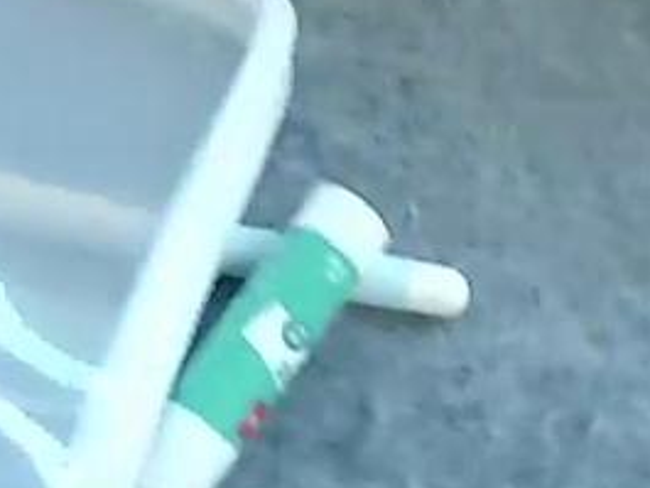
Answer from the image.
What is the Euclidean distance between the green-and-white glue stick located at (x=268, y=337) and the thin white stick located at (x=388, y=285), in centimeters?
Approximately 4.1 centimeters.
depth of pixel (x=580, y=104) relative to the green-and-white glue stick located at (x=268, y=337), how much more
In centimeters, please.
Approximately 8.2 centimeters.
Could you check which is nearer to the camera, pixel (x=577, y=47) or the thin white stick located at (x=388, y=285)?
The thin white stick located at (x=388, y=285).
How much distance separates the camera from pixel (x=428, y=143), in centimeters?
Approximately 29.7 centimeters.
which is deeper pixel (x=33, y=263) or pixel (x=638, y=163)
Pixel (x=638, y=163).
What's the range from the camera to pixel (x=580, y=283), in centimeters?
Approximately 28.1 centimeters.
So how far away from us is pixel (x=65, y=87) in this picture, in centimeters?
Approximately 29.0 centimeters.
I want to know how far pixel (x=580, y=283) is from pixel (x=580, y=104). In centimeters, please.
Approximately 6.0 centimeters.
